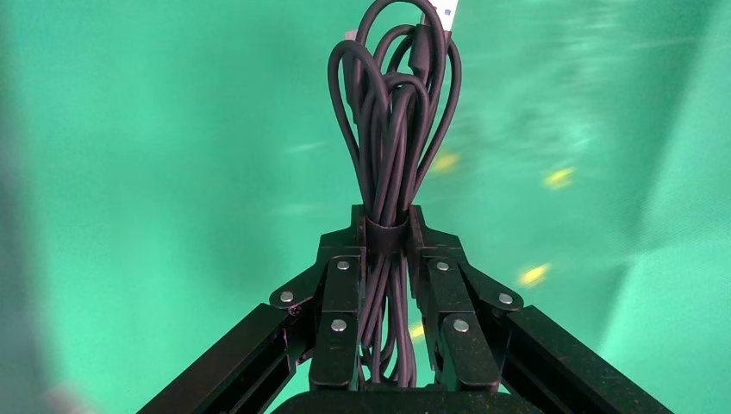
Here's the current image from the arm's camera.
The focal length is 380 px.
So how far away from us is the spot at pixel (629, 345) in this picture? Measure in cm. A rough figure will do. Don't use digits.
Thirty centimetres
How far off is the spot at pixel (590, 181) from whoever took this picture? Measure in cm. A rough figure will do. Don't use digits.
Twenty-six centimetres
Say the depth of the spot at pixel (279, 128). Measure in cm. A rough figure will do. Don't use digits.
Twenty-nine centimetres
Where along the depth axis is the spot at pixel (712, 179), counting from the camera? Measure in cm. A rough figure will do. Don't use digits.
Twenty-four centimetres
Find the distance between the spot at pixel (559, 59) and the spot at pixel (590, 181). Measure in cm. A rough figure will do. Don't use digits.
Nine centimetres
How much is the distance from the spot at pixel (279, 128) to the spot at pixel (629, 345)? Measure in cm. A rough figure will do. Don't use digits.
Thirty-three centimetres
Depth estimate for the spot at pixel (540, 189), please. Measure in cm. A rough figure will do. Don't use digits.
Twenty-six centimetres
